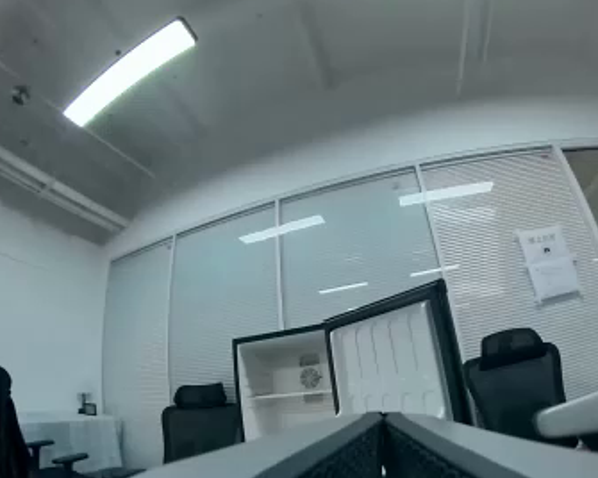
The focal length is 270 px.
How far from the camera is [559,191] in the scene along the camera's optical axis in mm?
1314

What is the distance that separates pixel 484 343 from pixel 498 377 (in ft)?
0.616

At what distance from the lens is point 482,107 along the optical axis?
6.008ft

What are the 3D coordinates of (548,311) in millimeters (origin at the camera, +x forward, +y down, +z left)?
(1074, 377, -1411)

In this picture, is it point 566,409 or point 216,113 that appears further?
point 216,113

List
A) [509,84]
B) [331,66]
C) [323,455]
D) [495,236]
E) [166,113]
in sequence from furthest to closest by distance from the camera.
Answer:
[166,113], [331,66], [509,84], [495,236], [323,455]

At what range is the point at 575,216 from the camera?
1200mm

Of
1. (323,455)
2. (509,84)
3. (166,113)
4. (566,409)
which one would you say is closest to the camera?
(323,455)

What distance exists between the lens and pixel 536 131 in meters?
1.561

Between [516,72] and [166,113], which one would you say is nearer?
[516,72]

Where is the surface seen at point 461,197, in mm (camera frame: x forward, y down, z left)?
(1602, -319, -1068)

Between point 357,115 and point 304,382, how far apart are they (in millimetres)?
2160

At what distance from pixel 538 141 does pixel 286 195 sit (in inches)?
79.26

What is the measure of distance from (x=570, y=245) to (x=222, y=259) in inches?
99.40

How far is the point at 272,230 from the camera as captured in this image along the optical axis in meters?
2.118

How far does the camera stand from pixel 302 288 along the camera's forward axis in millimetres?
1804

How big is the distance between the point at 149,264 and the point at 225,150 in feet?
4.351

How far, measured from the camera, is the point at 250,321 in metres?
1.859

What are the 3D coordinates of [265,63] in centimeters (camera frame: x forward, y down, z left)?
(248.6, -167.5, 38.7)

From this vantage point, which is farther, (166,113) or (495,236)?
(166,113)

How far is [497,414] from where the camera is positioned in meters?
0.856

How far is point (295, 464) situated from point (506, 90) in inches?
112.77

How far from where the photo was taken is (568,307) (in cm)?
102.2
